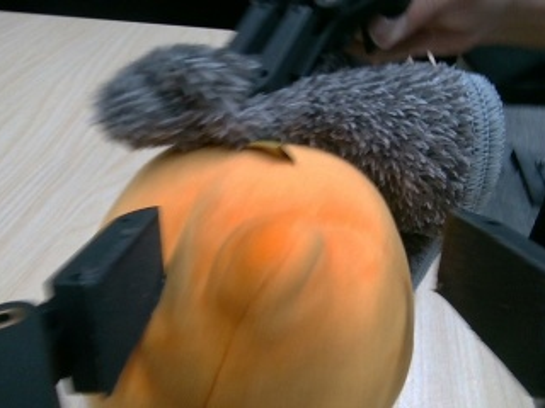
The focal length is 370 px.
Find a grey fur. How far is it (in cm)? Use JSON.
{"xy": [406, 118], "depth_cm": 11.7}
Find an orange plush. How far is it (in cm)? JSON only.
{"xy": [280, 327], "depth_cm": 8.7}
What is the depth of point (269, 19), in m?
0.127
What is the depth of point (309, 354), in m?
0.087
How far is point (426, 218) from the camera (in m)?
0.124
